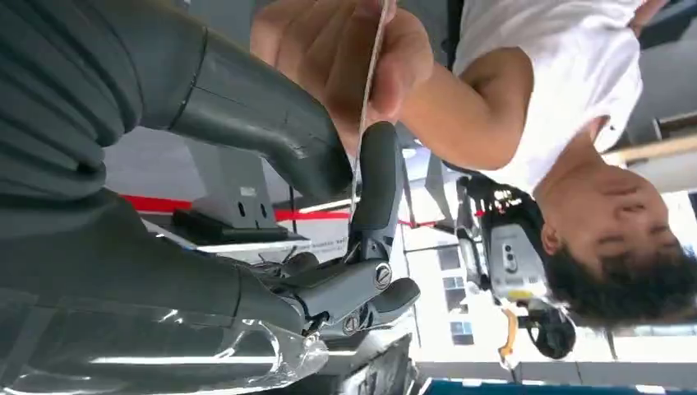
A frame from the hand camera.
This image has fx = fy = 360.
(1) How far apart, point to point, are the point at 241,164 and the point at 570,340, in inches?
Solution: 60 in
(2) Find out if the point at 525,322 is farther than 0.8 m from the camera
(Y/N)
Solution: Y
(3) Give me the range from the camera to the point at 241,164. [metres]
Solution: 1.12 m
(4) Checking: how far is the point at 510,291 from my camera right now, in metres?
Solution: 1.54 m
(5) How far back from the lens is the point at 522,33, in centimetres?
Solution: 55 cm
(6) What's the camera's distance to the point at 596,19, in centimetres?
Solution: 55 cm
